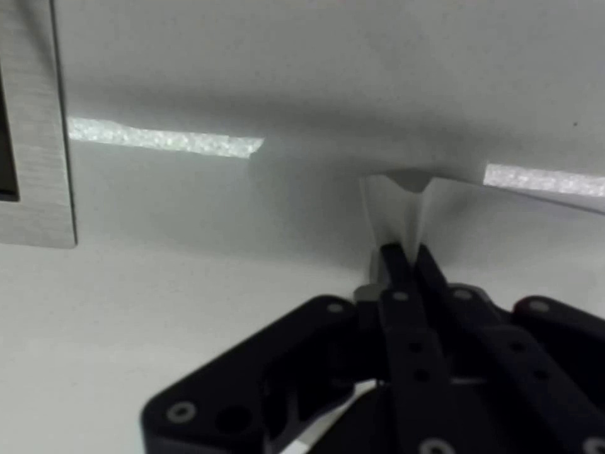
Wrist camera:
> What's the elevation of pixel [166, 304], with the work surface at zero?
Its height is 0.0 centimetres.
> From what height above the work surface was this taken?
It's 14.9 centimetres up.
